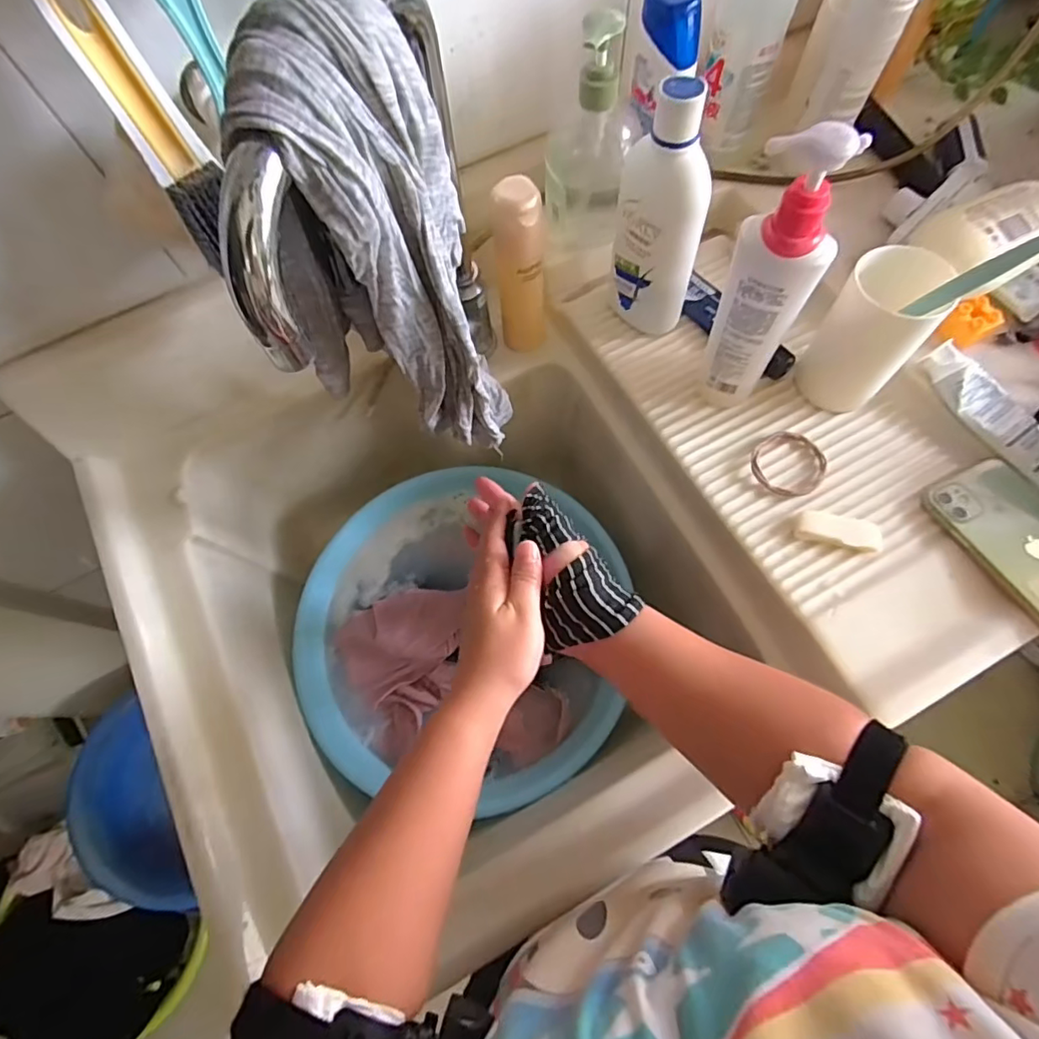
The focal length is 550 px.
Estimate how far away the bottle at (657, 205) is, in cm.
44.2
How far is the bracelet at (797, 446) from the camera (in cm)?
45.7
